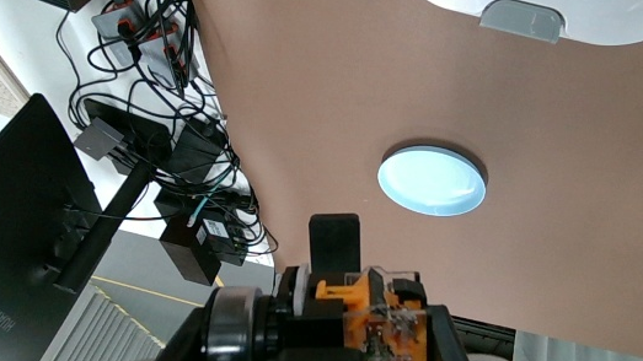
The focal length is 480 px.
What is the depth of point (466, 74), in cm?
63.5
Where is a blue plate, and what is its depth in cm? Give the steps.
Position in the image: (432, 181)
Endpoints: (378, 180), (485, 180)
Size in pixels = 485 - 378 = 107 px
Actual size ~ 18.3 cm
Depth = focal length * actual size / size in pixels = 480 * 18.3 / 107 = 82.1 cm
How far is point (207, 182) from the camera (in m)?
1.000
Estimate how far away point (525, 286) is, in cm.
103.1
